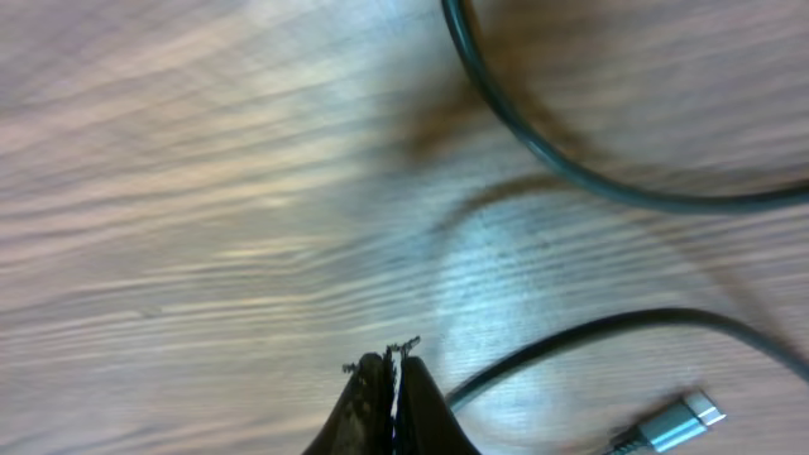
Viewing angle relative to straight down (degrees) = 33
